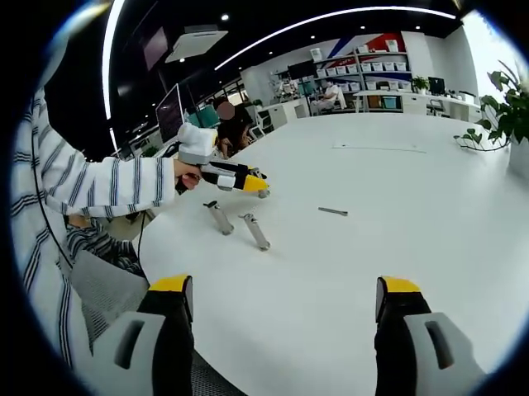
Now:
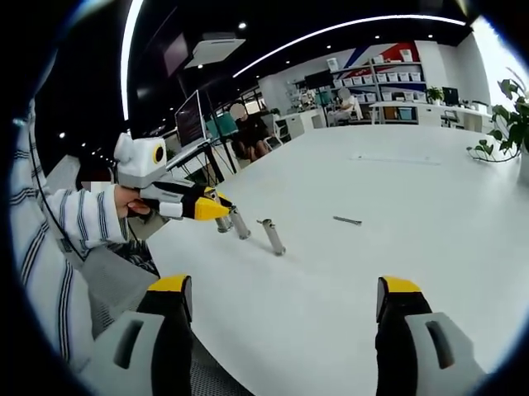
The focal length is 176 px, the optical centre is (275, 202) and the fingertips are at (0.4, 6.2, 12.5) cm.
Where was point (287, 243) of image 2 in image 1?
[270, 239]
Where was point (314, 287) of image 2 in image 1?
[302, 284]
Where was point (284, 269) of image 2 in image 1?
[272, 265]
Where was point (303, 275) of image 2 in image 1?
[290, 272]
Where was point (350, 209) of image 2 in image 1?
[335, 199]
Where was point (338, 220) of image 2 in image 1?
[324, 211]
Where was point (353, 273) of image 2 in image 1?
[342, 268]
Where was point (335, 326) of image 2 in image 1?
[329, 324]
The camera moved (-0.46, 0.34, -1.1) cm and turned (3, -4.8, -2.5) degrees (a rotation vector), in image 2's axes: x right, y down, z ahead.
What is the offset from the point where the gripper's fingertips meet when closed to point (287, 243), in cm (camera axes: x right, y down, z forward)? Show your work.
Same point in image 1: (270, 239)
Lens distortion: small
Without the rotation = (270, 239) rotated by (-3, 4.8, 2.5) degrees = (283, 249)
Shift in y = 249 - 243 = 6 px, too small to triangulate
Depth by eye ≈ 27.9 cm
Right of the camera ≈ 1.8 cm
Down from the camera ≈ 6.8 cm
Offset = (right, down, depth) - fingertips = (1.8, 6.8, 27.9) - (0.4, 6.2, 12.5) = (1.4, 0.6, 15.4) cm
Would closing now pinch that exact spot? no
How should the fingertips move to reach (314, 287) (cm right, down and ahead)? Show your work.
Same point in image 1: (302, 284)
Lens distortion: too large to triangulate
Depth by eye ≈ 19.5 cm
Right of the camera ≈ 4.8 cm
Down from the camera ≈ 10.6 cm
Offset = (right, down, depth) - fingertips = (4.8, 10.6, 19.5) - (0.4, 6.2, 12.5) = (4.4, 4.4, 7.0) cm
Would closing now pinch that exact spot? no
